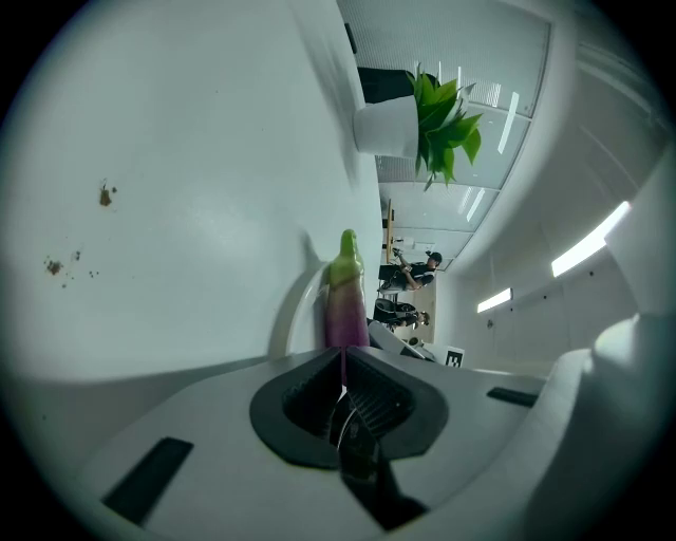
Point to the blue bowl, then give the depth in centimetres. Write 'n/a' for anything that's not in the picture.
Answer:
n/a
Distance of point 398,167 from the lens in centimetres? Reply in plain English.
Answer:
The camera is 183.5 cm from point 398,167.
